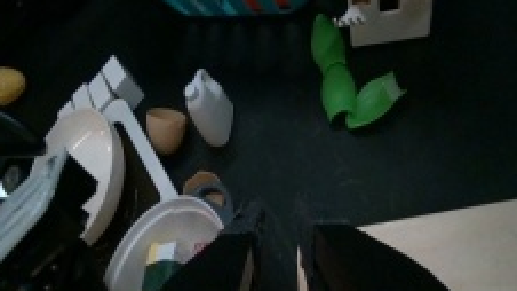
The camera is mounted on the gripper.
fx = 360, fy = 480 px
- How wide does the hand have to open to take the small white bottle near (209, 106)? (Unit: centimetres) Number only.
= 4.0
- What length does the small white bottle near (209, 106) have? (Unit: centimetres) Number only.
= 6.3
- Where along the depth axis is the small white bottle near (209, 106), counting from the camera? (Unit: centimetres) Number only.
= 34.8
